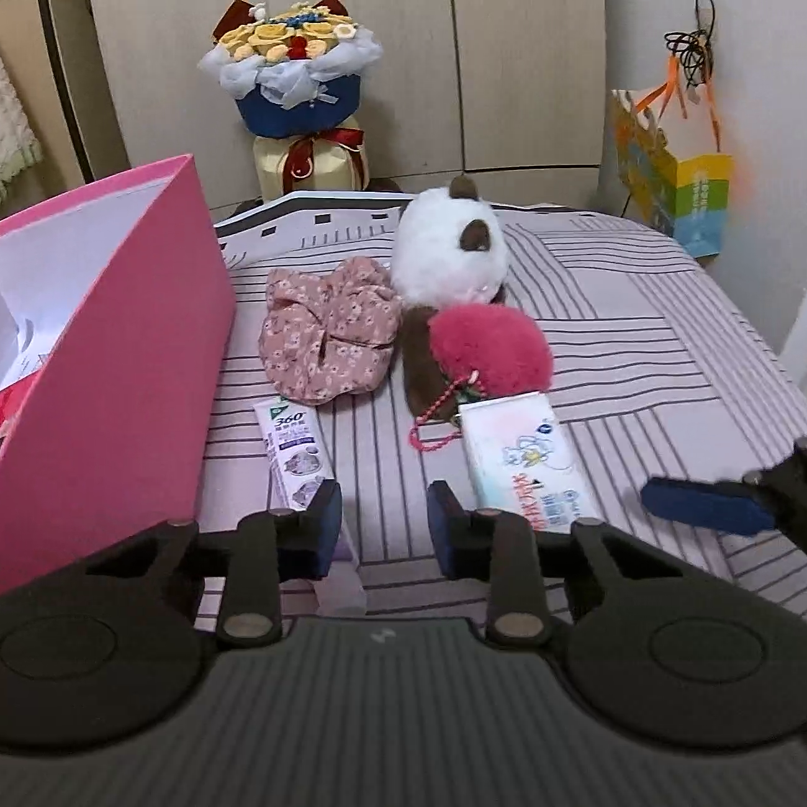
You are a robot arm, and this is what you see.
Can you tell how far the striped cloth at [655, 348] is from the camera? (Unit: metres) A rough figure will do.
From the viewpoint of this photo, the striped cloth at [655, 348] is 0.25m away.
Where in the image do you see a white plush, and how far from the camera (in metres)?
[453, 252], 0.23m
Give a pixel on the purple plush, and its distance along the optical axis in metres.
I'd need a view that shows the purple plush, and this one doesn't.
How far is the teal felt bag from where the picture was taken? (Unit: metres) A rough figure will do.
I don't see the teal felt bag anywhere in the frame.
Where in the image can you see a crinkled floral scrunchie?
[329, 339]
